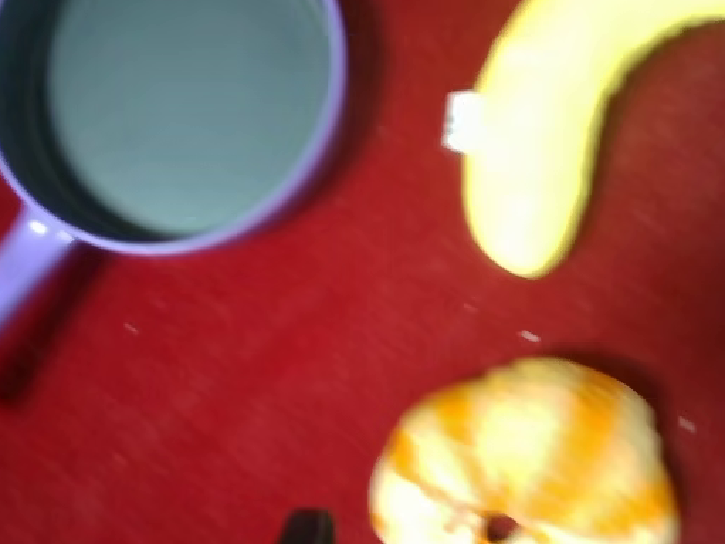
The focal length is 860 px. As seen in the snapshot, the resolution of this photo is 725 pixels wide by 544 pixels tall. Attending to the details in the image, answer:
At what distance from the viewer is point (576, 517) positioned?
293 mm

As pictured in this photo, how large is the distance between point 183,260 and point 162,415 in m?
0.065

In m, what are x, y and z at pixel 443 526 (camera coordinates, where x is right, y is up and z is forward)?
(0.030, -0.093, 0.317)

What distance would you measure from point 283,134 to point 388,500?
0.150 metres

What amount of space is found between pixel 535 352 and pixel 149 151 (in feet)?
0.579

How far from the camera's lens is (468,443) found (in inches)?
11.77

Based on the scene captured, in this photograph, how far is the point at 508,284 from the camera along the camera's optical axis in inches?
13.41

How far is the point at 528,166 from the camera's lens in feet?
0.992

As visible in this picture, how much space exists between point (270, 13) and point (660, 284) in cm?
18.7

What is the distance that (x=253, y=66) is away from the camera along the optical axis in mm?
352

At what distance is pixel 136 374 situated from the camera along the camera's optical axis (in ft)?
1.169

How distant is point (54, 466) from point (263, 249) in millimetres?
127

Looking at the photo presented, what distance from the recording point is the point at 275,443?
0.348 metres

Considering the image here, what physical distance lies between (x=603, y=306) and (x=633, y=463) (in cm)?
6.6

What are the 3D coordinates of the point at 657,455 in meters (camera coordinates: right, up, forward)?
(0.102, -0.064, 0.303)

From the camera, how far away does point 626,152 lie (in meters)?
0.337

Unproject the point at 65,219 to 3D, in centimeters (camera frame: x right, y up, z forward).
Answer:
(-11.4, 2.0, 33.0)

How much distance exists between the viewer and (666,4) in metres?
0.296
